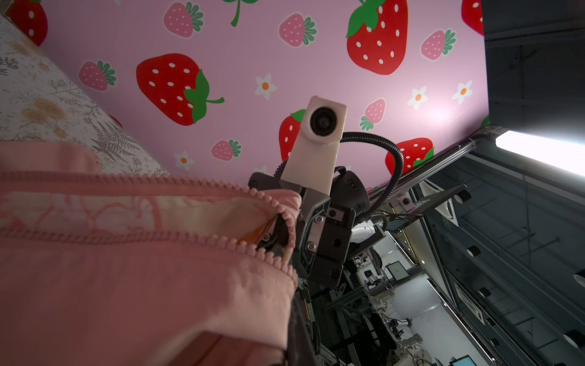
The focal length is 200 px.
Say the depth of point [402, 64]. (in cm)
Depth: 57.8 centimeters.
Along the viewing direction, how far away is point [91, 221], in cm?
7.2 centimeters or so.
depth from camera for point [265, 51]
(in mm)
That's 541 millimeters.
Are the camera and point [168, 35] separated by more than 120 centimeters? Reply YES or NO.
NO
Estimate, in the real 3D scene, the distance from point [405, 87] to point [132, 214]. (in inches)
About 29.2 inches apart.
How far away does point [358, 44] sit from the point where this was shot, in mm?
Somewhere near 548 millimeters.
